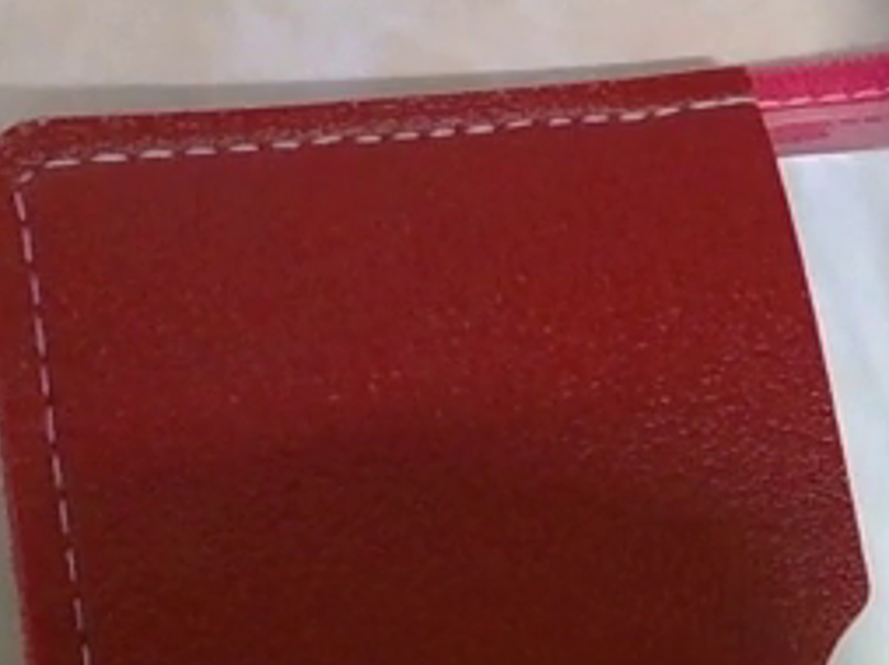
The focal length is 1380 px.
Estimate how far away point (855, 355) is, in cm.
10.7
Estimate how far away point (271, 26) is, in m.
0.103
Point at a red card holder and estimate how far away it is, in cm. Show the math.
Location: (435, 554)
Opposite edges: (27, 632), (858, 570)
Span in pixels = sqrt((858 - 27)**2 + (632 - 570)**2) = 833 px
Real span ~ 5.8 cm
Depth = focal length * real span / span in pixels = 1380 * 5.8 / 833 = 9.6 cm
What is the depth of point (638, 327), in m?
0.098
